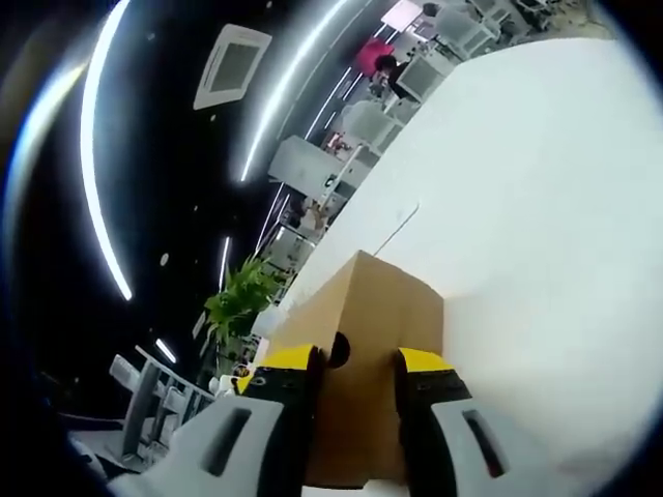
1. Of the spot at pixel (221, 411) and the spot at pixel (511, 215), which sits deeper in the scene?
spot at pixel (511, 215)
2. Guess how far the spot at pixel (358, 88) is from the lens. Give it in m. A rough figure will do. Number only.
4.1
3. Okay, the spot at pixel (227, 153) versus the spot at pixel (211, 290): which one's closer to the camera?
spot at pixel (227, 153)
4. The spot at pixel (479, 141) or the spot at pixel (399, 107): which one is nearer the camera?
spot at pixel (479, 141)
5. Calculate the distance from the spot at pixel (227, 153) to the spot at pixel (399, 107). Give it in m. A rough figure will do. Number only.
2.5
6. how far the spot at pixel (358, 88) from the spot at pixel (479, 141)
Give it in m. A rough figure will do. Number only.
5.4
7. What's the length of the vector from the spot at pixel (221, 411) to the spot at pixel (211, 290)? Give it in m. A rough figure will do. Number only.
5.5
